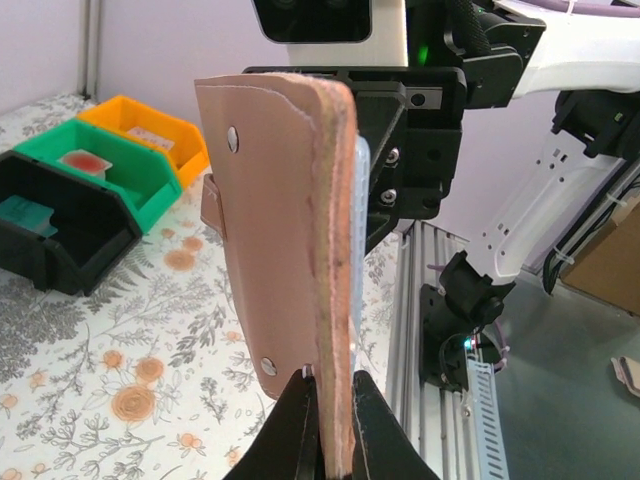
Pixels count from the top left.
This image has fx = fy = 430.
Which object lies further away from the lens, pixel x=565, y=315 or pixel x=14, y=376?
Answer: Pixel x=565, y=315.
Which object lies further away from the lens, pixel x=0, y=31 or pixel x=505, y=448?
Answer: Pixel x=0, y=31.
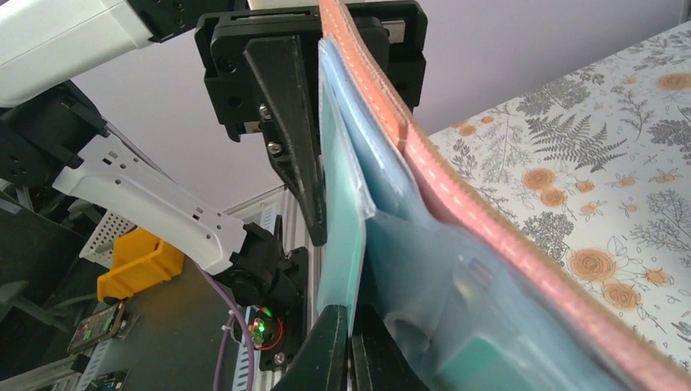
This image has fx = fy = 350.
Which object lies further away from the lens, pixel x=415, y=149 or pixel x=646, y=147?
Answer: Pixel x=646, y=147.
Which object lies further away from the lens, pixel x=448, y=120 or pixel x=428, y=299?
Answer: Pixel x=448, y=120.
